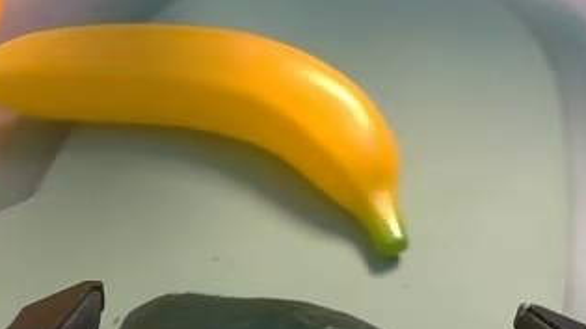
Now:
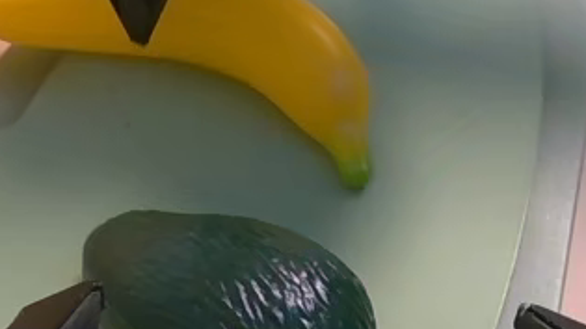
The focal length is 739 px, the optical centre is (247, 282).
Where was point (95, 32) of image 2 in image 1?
[109, 100]
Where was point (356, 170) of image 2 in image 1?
[391, 239]
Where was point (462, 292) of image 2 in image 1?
out of view
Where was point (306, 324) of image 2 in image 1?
out of view
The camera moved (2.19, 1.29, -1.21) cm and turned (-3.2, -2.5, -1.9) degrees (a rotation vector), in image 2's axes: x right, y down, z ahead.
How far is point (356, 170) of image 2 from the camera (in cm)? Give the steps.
Match in image 1: (391, 239)
Lens distortion: small
Without the rotation = (391, 239) rotated by (3.2, 2.5, 1.9) degrees = (428, 202)
Parallax in x = 428 - 356 = 72 px
Pixels from centre = 428 - 247 = 181 px
Depth = (focal length · move right - pixels from centre · move ahead) / parallax = (739 · 2.19 - 181 · (-1.21)) / 72 = (1618.41 - (-219.01)) / 72 = 1837.42 / 72 = 25.5 cm
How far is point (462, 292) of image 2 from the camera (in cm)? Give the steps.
Match in image 1: out of view, so can't triangulate
Depth by eye ≈ 24.2 cm
